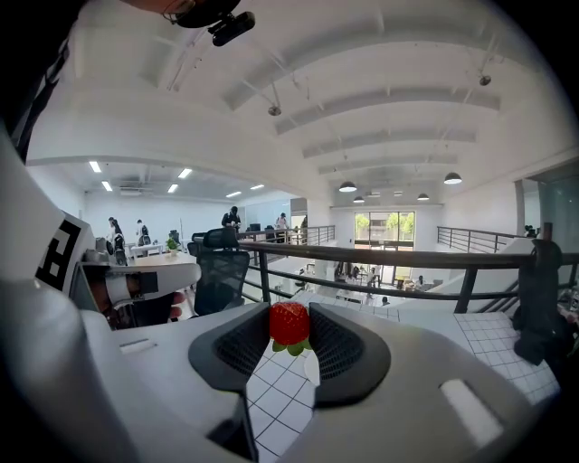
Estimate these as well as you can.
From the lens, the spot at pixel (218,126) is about two hundred two centimetres away.
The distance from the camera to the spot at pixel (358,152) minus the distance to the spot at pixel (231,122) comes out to one hundred sixty-seven centimetres.
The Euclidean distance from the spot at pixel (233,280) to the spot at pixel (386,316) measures one hundred three centimetres.
